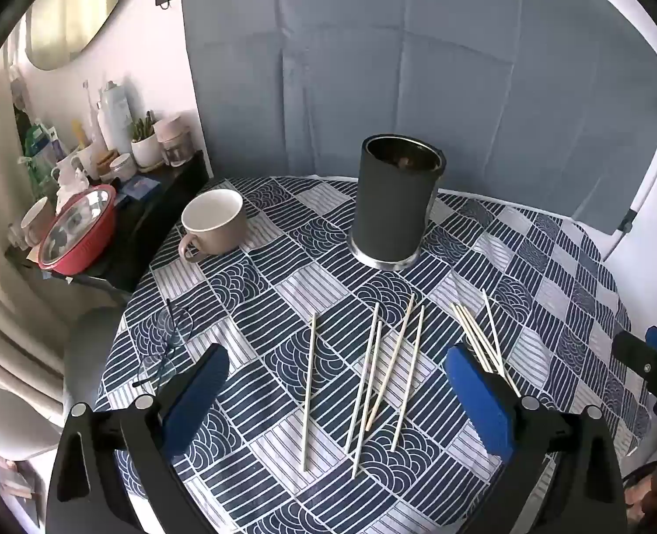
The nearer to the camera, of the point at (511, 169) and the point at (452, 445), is the point at (452, 445).
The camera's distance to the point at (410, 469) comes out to 8.5 inches.
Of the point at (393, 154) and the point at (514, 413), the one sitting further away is the point at (393, 154).
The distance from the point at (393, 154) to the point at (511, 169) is 12.4 inches.
